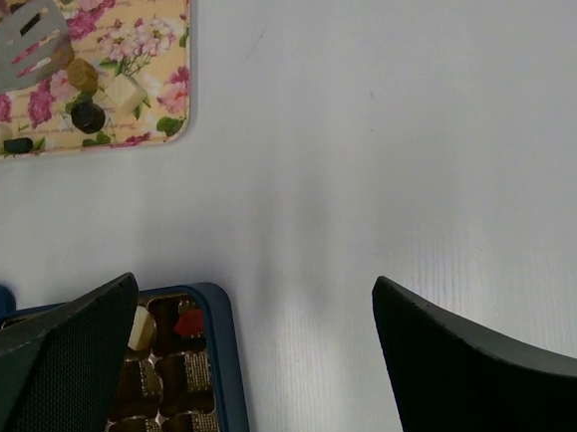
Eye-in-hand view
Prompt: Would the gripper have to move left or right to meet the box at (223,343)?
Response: left

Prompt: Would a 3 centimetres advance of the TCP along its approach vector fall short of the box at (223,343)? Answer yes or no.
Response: yes

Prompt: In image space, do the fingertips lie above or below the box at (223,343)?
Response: above

